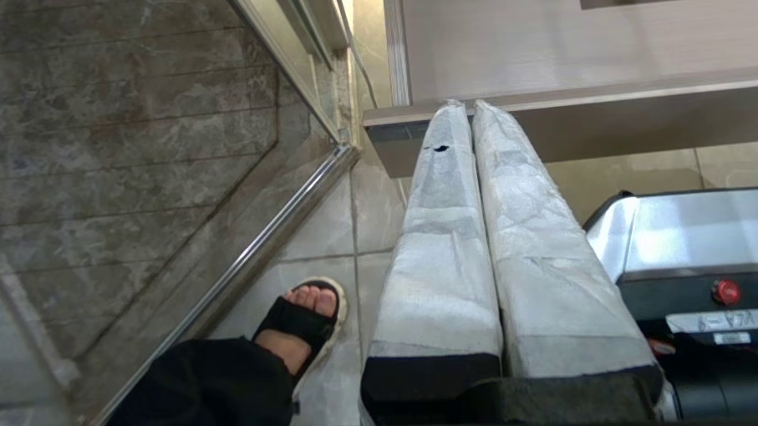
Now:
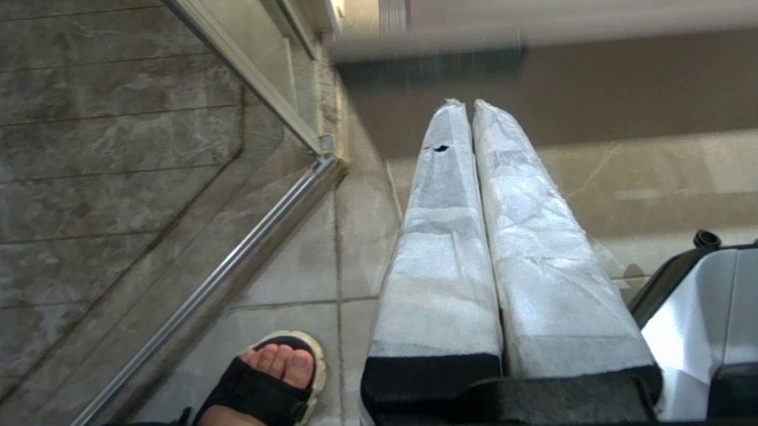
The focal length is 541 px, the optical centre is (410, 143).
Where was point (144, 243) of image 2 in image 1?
[205, 214]
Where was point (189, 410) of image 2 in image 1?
[244, 336]
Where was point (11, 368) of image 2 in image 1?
[108, 309]
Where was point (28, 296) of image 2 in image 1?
[118, 256]
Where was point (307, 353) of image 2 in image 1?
[332, 292]
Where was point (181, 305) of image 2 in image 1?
[237, 259]
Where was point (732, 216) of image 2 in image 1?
[654, 183]
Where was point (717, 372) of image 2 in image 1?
[620, 277]
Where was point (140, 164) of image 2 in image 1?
[199, 154]
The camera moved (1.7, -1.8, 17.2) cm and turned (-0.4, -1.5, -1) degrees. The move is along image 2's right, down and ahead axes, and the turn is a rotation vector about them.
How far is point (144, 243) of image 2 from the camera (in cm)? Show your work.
Same point in image 1: (205, 214)
Lens distortion: small
Corrected for the turn = (205, 214) rotated by (0.4, 1.5, 1) degrees = (220, 206)
Disparity in x = 220 − 144 = 76 px
Pixels from centre = 220 − 410 = -190 px
Depth = (focal length × move right − pixels from centre × move ahead) ÷ disparity = (541 × 1.7 − (-190) × 17.2) ÷ 76 = (919.7 − (-3268)) ÷ 76 = 4187.7 ÷ 76 = 55.1 cm
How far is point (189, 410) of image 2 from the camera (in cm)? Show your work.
Same point in image 1: (244, 336)
Lens distortion: small
Corrected for the turn = (244, 336) rotated by (0.4, 1.5, 1) degrees = (256, 328)
Disparity in y = 328 − 410 = -82 px
Pixels from centre = 328 − 143 = 185 px
Depth = (focal length × move down − pixels from centre × move ahead) ÷ disparity = (541 × (-1.8) − 185 × 17.2) ÷ (-82) = (-973.8 − 3182) ÷ (-82) = -4155.8 ÷ (-82) = 50.7 cm
